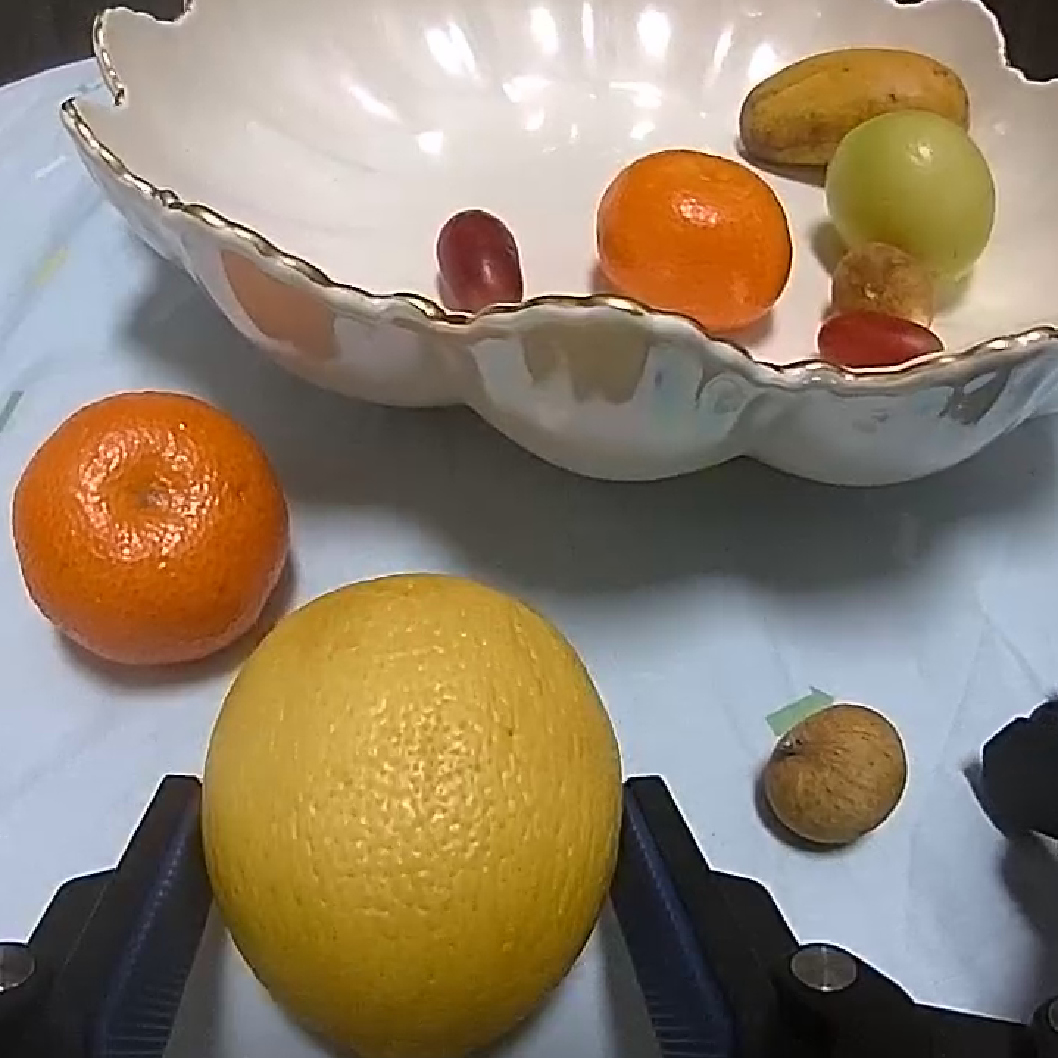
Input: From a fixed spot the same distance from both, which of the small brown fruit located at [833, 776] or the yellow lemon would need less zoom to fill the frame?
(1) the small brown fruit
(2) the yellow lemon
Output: (2)
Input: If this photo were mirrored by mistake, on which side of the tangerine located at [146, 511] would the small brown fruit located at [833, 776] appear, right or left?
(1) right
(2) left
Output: (2)
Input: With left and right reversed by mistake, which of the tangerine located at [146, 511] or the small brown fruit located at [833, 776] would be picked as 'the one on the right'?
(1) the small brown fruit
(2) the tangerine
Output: (2)
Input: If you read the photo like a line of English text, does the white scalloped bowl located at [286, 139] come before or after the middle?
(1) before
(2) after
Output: (1)
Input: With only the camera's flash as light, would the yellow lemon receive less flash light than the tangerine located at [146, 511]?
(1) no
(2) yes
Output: (1)
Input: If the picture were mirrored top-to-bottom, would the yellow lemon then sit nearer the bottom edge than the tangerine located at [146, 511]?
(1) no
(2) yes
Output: (1)
